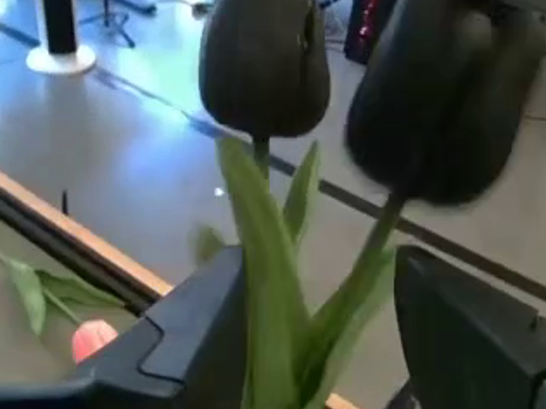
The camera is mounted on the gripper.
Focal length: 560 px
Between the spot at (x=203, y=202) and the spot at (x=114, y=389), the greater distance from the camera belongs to the spot at (x=203, y=202).
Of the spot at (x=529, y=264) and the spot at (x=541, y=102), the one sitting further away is the spot at (x=541, y=102).
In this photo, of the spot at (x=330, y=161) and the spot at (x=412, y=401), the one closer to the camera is the spot at (x=412, y=401).
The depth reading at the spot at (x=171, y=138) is 7.2 feet.
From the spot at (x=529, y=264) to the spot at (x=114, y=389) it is 6.7 feet.
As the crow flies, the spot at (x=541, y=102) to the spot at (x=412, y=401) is 9.4 feet.
